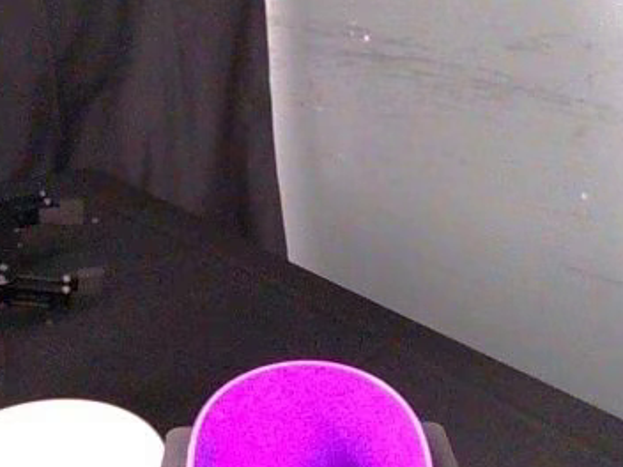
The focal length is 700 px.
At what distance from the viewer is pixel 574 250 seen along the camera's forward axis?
81.2 centimetres

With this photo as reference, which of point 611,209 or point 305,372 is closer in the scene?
point 305,372

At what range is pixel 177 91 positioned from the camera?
101.9cm

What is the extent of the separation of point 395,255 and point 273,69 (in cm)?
34.3

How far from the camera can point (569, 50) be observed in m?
0.744

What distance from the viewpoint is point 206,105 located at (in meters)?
1.024

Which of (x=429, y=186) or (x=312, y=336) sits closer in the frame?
(x=312, y=336)

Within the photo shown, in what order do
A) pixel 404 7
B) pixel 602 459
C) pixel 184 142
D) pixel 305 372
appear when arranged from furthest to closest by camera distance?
pixel 184 142 → pixel 404 7 → pixel 602 459 → pixel 305 372

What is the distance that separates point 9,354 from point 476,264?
1.912 feet

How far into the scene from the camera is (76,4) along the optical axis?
89.7 cm

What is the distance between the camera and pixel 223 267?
699 millimetres

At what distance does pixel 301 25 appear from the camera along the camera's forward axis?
100.6 cm

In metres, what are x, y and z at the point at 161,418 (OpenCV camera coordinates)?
(-0.108, 0.132, 0.498)

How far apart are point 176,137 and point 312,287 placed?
47.6cm

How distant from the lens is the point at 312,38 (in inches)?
39.31

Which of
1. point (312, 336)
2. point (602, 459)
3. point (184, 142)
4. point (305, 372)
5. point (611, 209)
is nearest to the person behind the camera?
point (305, 372)

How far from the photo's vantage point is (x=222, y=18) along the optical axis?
0.968 metres

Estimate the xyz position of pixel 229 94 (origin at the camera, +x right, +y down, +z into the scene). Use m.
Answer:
(-0.120, -0.202, 1.000)

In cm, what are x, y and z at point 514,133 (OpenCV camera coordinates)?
(23.2, -11.6, 81.8)

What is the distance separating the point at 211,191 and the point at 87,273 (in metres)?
0.585

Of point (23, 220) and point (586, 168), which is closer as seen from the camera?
point (23, 220)

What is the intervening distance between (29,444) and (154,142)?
714 millimetres

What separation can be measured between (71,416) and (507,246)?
62.3 centimetres
